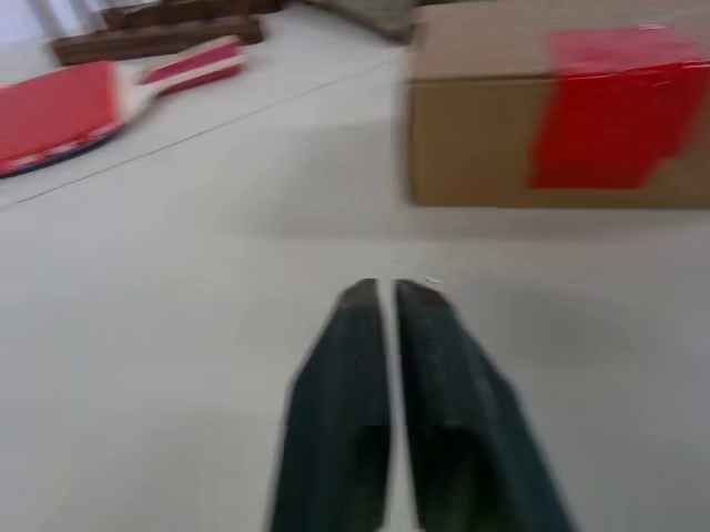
deeper of pixel column 290, row 418 and pixel column 586, row 28	pixel column 586, row 28
the box at column 477, row 132 depth value	17.4 centimeters
3D distance between pixel column 290, row 418 and the box at column 477, row 132	14.6 centimeters
camera depth of pixel column 611, row 51	16.4 centimeters
pixel column 173, row 105 vs pixel column 540, row 149 nearer	pixel column 540, row 149
d(pixel column 536, row 105, pixel column 586, row 28)	5.6 centimeters
